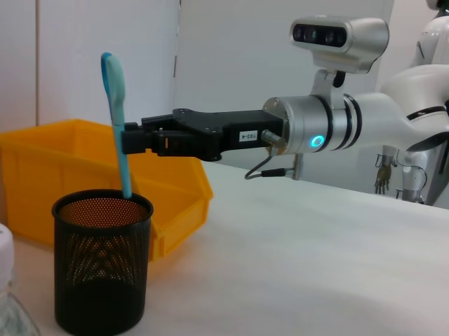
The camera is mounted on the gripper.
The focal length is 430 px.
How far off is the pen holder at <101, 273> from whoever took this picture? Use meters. 0.345 meters.
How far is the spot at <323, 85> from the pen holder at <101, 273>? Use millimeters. Roughly 248 millimeters.
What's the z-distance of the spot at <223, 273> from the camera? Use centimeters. About 47.6 centimeters.
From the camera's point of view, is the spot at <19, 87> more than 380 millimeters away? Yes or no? Yes
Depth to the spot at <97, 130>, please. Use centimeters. 56.8 centimeters.
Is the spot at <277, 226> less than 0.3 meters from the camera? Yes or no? No
